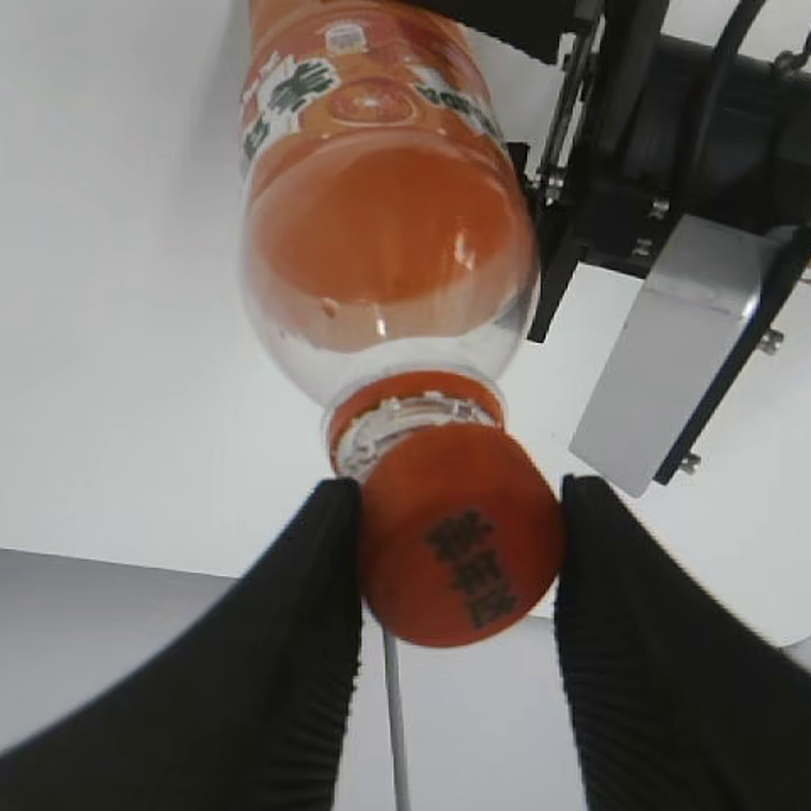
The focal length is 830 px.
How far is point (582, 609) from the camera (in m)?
0.10
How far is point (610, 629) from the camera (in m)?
0.09
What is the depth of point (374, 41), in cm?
18.3
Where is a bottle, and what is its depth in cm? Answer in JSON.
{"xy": [386, 237], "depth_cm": 14.2}
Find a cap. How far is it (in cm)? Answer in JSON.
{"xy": [465, 538], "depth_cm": 10.6}
